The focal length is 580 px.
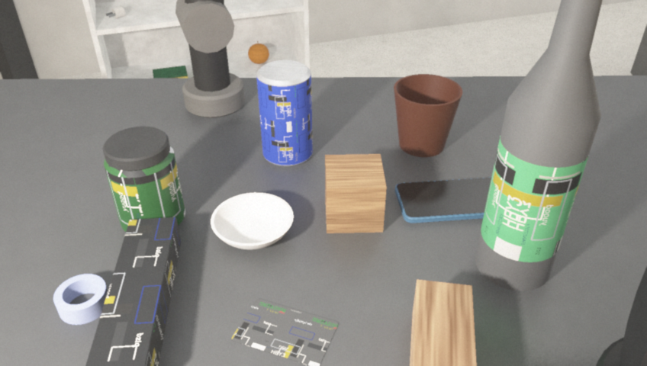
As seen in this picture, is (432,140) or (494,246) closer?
(494,246)

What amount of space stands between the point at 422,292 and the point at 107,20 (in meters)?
1.24

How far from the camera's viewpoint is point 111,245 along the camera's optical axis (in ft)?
2.08

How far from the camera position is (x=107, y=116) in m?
0.86

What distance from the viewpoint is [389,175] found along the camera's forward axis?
28.90 inches

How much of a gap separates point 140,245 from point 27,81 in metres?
0.53

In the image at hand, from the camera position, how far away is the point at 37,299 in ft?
1.87

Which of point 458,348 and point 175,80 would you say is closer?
point 458,348

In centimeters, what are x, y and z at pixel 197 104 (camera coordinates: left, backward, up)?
(18.1, -83.8, 11.4)

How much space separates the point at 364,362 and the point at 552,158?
0.24 metres

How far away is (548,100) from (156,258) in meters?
0.38

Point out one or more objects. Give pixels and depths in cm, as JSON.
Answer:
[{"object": "bowl", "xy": [252, 220], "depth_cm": 65.9}, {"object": "phone", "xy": [443, 200], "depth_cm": 68.0}, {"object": "cup", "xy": [425, 120], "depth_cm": 72.2}, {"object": "cube", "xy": [355, 193], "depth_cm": 61.4}]

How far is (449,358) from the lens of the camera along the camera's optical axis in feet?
1.50

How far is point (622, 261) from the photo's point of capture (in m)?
0.61

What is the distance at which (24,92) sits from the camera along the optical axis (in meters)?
0.92

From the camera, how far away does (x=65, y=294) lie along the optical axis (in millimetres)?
558

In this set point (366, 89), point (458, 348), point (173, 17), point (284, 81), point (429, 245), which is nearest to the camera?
point (458, 348)

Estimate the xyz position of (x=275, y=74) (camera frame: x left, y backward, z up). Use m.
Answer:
(0.058, -0.693, 0.130)
